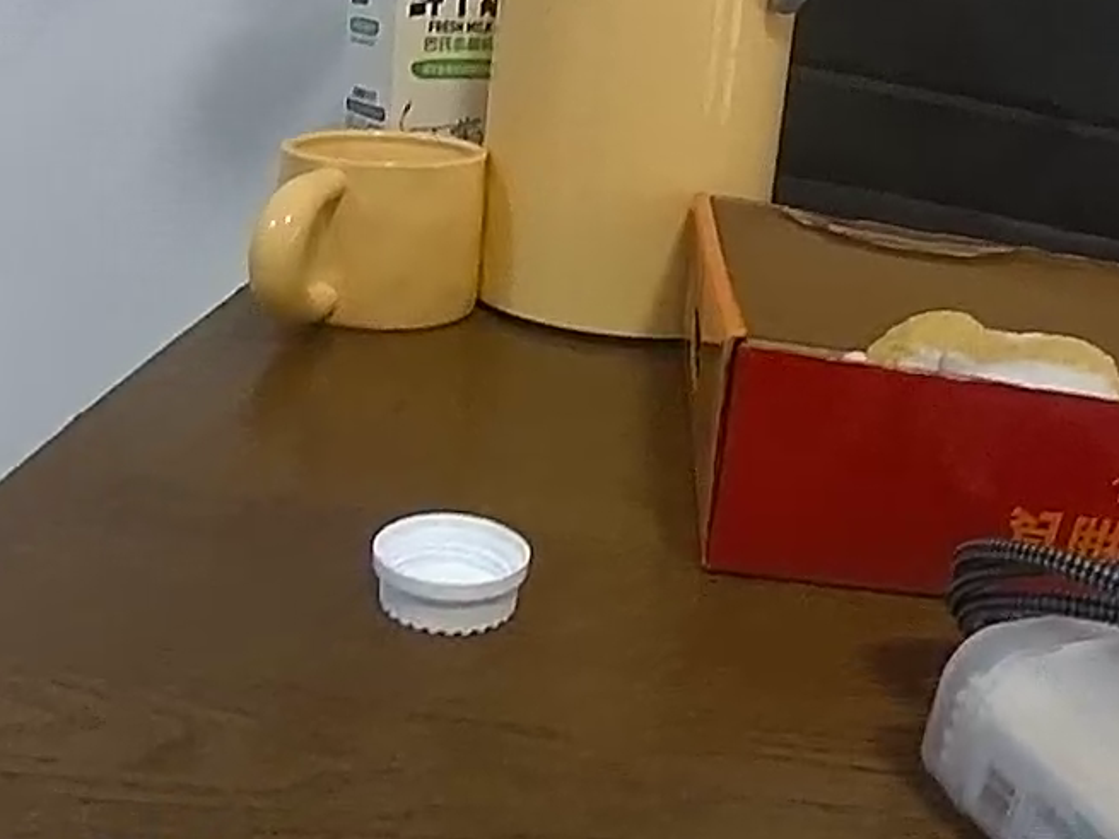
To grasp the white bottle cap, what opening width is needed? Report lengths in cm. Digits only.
4.1
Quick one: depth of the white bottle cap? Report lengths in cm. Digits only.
32.7
